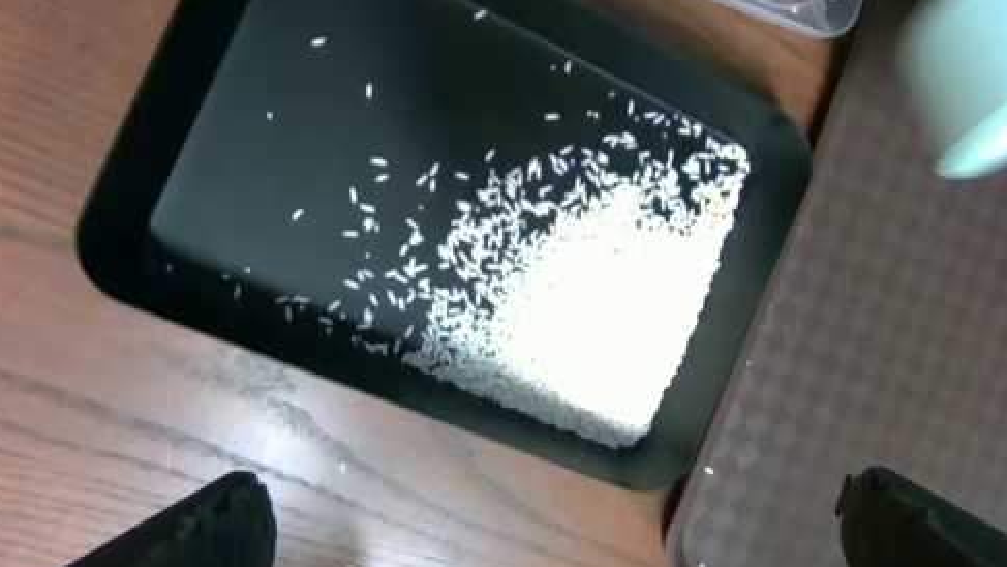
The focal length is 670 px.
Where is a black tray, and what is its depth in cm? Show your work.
Position in the image: (156, 267)
Endpoints: (154, 60), (754, 304)
Apparent size = √((754 - 154)² + (304 - 60)²) = 648 px
True size ≈ 30.0 cm
Distance = focal length × true size / apparent size = 670 × 30.0 / 648 = 31.0 cm
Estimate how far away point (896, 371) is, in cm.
37.4
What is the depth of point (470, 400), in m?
0.322
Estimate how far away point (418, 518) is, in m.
0.324
